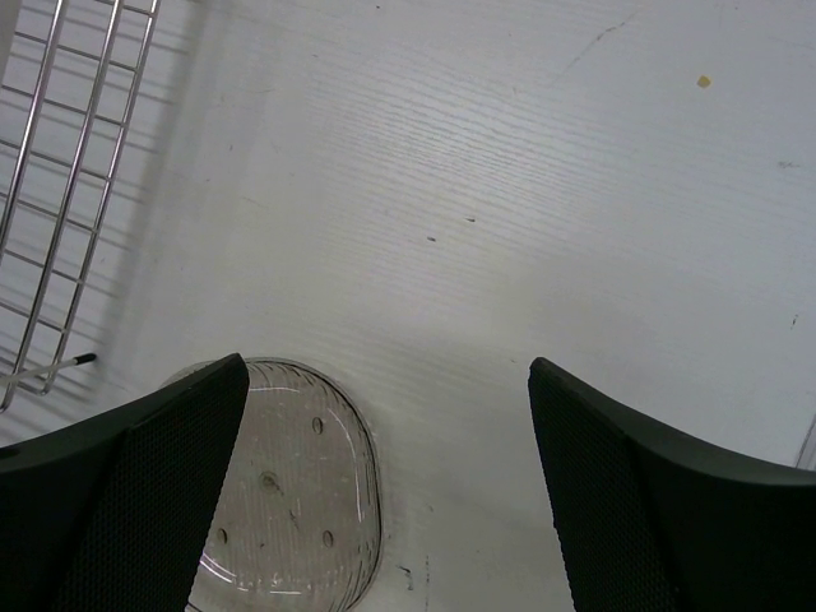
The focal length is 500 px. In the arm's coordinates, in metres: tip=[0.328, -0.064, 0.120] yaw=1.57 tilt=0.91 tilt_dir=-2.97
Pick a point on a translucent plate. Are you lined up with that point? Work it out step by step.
Translucent plate: pixel (296, 532)
Going straight down, the gripper lands at: (443, 347)
Gap right in the picture ≈ -0.083 m
Gap up in the picture ≈ -0.106 m
Picture right, in the arm's axes = (cos(yaw), sin(yaw)) = (cos(1.57), sin(1.57)) = (0.001, 1.000)
Picture up, in the arm's axes = (-sin(yaw), cos(yaw)) = (-1.000, 0.001)
Move = gap right × picture right + gap up × picture up = -0.083 × (0.001, 1.000) + (-0.106) × (-1.000, 0.001) = (0.106, -0.083) m
Goal = tip + move = (0.328, -0.064) + (0.106, -0.083) = (0.434, -0.147) m
Distance to move = √(0.106² + (-0.083)²) = 0.135 m
Lined up (within 0.02 m)? 0.135 ≥ 0.02, so no
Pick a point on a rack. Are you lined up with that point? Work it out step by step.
Rack: pixel (32, 260)
Going straight down, the gripper lands at: (443, 347)
Gap right in the picture ≈ -0.265 m
Gap up in the picture ≈ 0.050 m
Picture right, in the arm's axes = (cos(yaw), sin(yaw)) = (cos(1.57), sin(1.57)) = (0.001, 1.000)
Picture up, in the arm's axes = (-sin(yaw), cos(yaw)) = (-1.000, 0.001)
Move = gap right × picture right + gap up × picture up = -0.265 × (0.001, 1.000) + 0.050 × (-1.000, 0.001) = (-0.050, -0.265) m
Goal = tip + move = (0.328, -0.064) + (-0.050, -0.265) = (0.278, -0.329) m
Distance to move = √((-0.050)² + (-0.265)²) = 0.270 m
Lined up (within 0.02 m)? 0.270 ≥ 0.02, so no
